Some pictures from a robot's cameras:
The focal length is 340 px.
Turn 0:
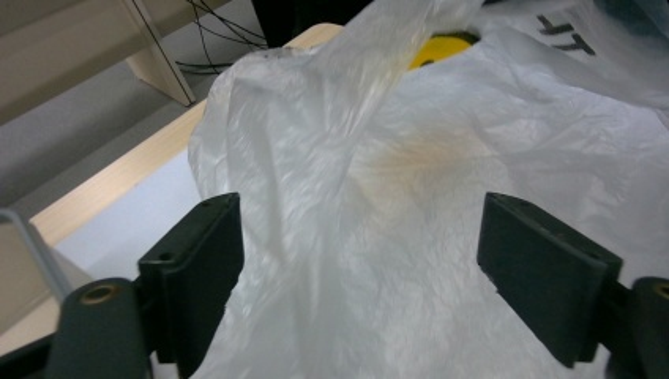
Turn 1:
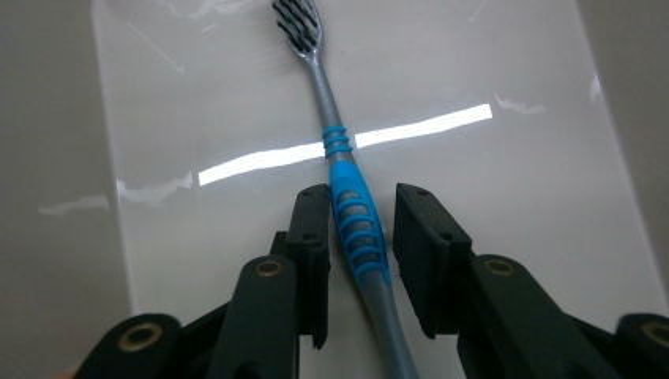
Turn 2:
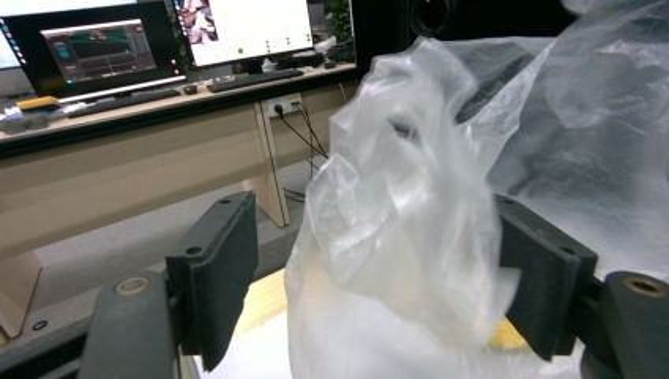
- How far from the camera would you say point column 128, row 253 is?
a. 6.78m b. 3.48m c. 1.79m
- c
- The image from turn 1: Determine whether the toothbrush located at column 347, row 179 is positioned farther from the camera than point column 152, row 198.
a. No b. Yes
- a
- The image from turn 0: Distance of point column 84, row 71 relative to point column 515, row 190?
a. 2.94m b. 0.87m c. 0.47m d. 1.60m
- d
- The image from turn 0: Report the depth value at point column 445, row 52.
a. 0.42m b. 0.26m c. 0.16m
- a
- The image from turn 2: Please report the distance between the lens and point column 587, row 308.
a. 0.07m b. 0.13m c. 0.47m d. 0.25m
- a
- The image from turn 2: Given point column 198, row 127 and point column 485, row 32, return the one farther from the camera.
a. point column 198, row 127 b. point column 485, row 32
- a
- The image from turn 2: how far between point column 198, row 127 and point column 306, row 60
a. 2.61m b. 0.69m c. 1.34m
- b
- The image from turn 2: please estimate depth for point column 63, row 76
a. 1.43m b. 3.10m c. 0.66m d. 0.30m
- a
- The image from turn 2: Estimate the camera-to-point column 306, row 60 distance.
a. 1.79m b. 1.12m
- a
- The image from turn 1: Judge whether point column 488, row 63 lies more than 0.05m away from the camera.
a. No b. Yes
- b
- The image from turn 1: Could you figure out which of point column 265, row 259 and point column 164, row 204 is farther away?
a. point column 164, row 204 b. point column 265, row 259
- a
